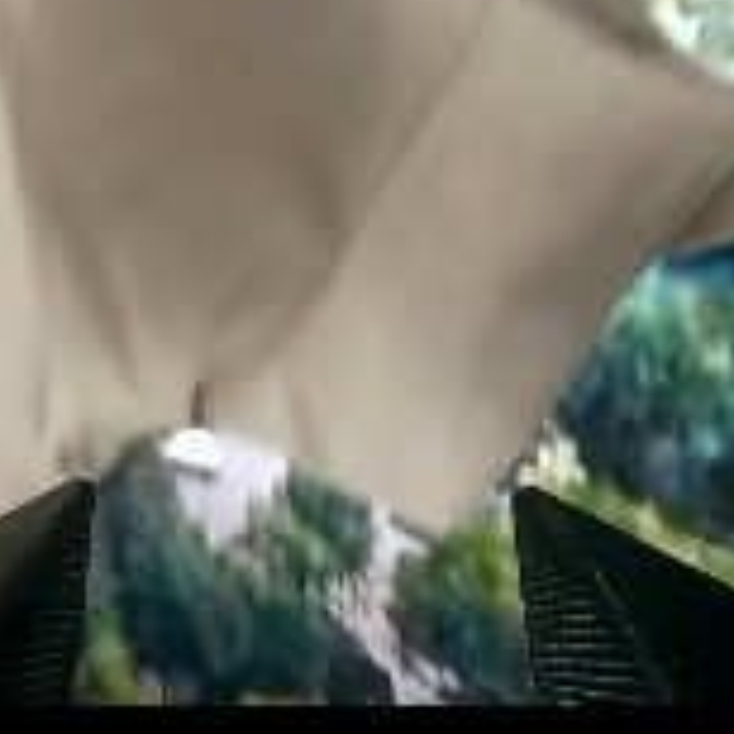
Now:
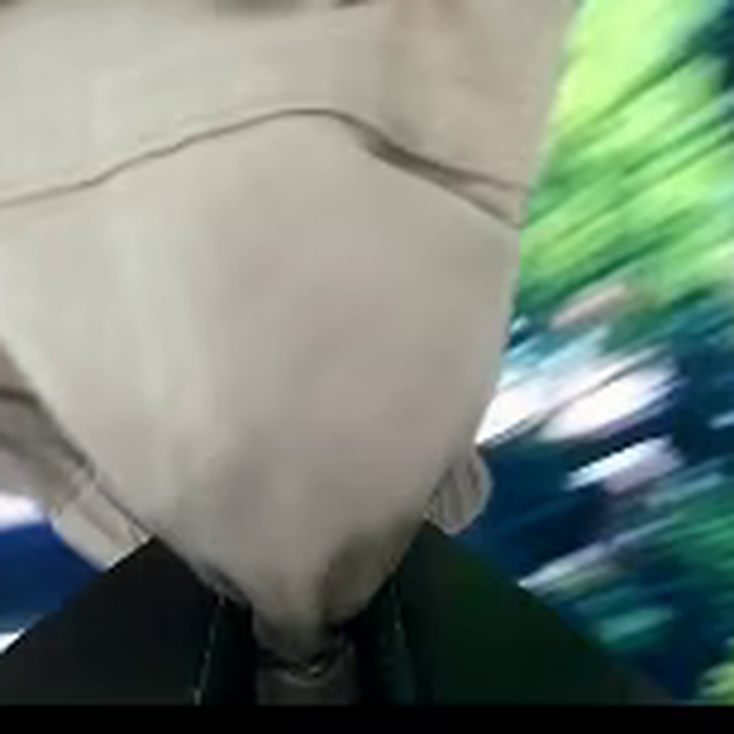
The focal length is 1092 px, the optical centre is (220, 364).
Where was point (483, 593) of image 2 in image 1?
on the gripper
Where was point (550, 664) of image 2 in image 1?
on the gripper
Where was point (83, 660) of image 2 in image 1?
on the gripper
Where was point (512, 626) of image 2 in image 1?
on the gripper
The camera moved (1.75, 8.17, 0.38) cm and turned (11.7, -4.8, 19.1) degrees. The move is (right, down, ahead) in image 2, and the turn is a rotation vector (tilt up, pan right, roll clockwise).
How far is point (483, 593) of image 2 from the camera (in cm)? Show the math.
Match in image 1: it moves with the camera, so can't triangulate
Depth ≈ 12.9 cm
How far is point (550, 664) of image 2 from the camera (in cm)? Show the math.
Match in image 1: it moves with the camera, so can't triangulate
Depth ≈ 11.1 cm
